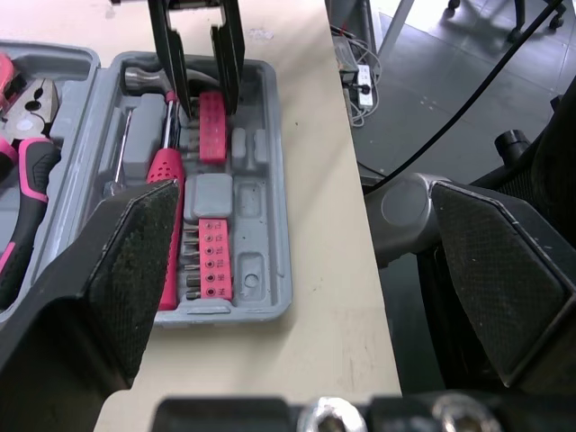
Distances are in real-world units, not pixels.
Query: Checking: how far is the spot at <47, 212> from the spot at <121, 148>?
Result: 6.1 centimeters
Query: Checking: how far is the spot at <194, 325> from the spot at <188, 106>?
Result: 14.4 centimeters
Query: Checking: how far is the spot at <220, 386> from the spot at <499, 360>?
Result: 14.5 centimeters
